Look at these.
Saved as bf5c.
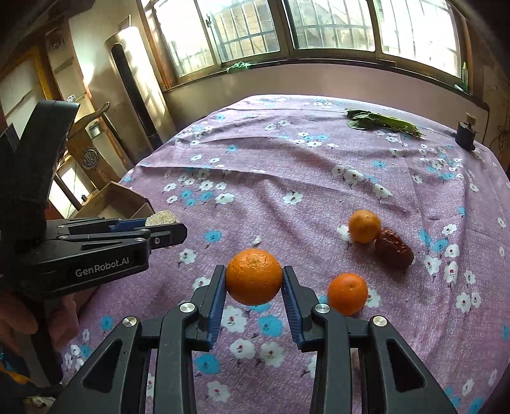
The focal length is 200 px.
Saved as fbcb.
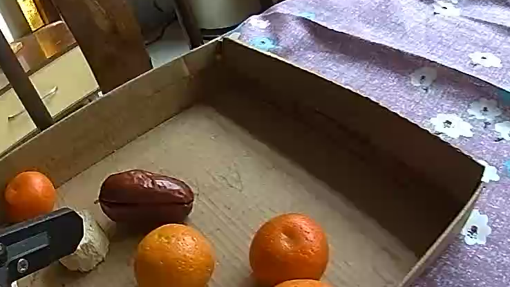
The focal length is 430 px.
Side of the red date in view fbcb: left.
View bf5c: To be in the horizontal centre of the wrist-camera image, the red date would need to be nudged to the left.
